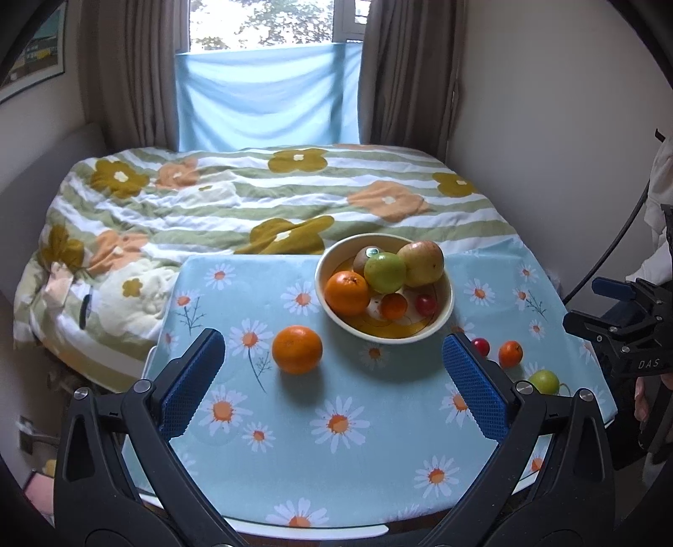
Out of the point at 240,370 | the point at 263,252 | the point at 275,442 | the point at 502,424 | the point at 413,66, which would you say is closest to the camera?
the point at 502,424

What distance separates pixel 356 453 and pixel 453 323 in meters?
0.223

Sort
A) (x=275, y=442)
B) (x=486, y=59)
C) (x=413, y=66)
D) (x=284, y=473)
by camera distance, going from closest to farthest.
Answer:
1. (x=284, y=473)
2. (x=275, y=442)
3. (x=486, y=59)
4. (x=413, y=66)

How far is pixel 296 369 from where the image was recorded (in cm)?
25.9

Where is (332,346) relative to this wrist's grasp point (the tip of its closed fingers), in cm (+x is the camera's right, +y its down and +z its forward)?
(-0.4, 7.7, 18.1)

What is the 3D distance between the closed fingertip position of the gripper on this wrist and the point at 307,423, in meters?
0.184

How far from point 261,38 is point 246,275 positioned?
1.442 m

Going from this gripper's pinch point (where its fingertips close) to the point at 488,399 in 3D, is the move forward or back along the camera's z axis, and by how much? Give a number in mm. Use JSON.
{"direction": "back", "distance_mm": 64}

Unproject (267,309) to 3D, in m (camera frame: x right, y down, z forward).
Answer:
(-0.094, 0.073, 0.347)

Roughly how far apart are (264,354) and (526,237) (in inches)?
43.01

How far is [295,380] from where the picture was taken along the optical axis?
27.7 cm

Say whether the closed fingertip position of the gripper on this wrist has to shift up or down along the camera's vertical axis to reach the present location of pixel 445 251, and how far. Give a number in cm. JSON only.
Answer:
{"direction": "up", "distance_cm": 5.1}

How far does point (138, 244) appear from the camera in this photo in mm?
689

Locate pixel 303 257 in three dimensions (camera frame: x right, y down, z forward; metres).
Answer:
(-0.051, 0.001, 0.426)

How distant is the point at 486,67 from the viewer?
34.02 inches

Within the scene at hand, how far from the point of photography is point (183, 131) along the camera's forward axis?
1261mm

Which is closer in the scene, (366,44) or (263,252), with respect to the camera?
(263,252)

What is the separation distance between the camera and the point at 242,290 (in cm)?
36.7

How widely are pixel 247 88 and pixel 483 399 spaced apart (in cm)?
161.1

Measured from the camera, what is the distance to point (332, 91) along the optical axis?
1304 mm

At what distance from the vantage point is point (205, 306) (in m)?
0.341

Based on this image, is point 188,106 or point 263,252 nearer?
point 263,252

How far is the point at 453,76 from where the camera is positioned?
1082mm

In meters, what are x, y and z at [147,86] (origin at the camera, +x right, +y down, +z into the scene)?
(-1.001, -0.909, 0.881)

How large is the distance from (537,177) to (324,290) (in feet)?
3.273

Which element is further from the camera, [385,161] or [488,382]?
[385,161]

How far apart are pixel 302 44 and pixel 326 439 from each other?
163.0 cm
